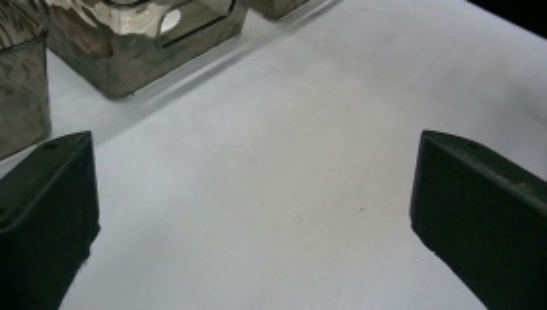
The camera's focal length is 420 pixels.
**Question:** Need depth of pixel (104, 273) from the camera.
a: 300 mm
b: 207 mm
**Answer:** b

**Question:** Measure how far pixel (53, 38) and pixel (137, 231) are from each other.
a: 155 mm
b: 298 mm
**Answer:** a

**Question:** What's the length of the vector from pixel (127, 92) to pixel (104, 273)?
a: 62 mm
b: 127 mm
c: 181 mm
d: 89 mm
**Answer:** b

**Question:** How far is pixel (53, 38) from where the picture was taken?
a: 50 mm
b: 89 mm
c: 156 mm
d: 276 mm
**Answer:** d

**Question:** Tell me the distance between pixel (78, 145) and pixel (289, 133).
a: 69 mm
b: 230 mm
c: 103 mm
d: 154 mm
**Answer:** b

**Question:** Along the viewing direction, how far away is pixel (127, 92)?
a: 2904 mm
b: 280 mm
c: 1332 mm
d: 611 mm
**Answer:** b

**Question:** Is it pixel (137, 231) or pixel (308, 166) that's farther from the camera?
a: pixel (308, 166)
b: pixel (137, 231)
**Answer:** a

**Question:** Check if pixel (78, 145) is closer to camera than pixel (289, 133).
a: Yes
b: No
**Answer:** a

